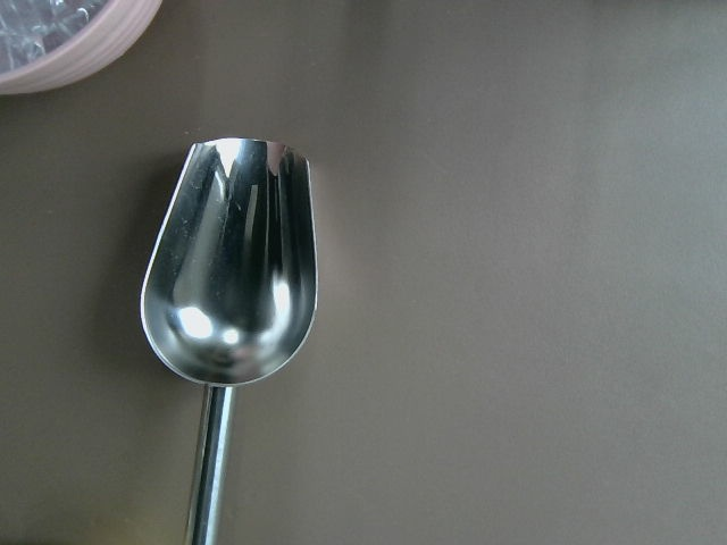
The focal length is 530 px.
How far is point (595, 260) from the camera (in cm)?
33.8
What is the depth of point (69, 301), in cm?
33.5
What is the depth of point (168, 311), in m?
0.30
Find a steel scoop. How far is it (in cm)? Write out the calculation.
Position in the image: (233, 273)
Edge pixels: (148, 341), (303, 341)
Span in the image = 303 - 148 = 155 px
True span ≈ 8.7 cm
Depth = focal length · true span / span in the image = 530 · 8.7 / 155 = 29.7 cm
